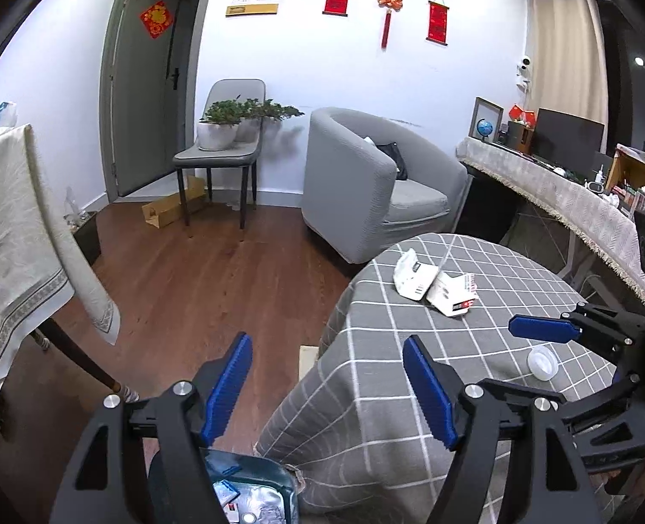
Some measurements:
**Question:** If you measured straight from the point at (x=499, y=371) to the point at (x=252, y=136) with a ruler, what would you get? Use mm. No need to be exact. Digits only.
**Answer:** 1480

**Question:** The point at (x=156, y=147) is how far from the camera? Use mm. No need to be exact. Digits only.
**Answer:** 1916

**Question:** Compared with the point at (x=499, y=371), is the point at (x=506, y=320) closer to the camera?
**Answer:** no

